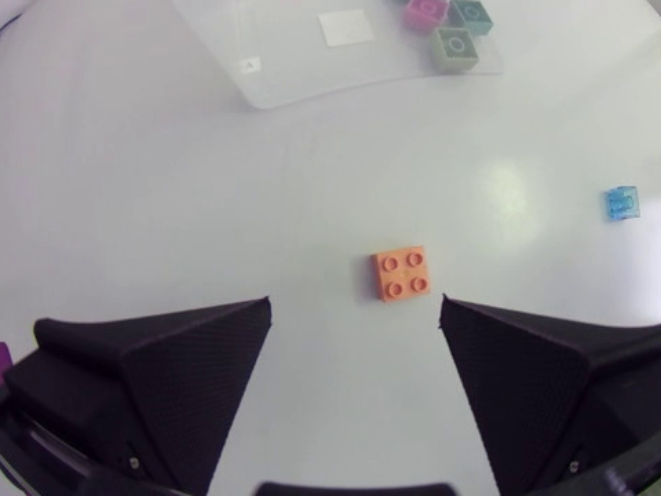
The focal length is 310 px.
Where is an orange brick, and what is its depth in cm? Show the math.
Position in the image: (401, 273)
Opposite edges: (375, 279), (427, 269)
Size in pixels = √((427 - 375)² + (279 - 269)²) = 53 px
Actual size ≈ 3.5 cm
Distance = focal length · actual size / size in pixels = 310 · 3.5 / 53 = 20.5 cm
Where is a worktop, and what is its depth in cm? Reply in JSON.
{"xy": [134, 179], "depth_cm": 20.0}
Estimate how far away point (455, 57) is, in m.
0.21
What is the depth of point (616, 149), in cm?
24.7
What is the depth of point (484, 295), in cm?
21.4
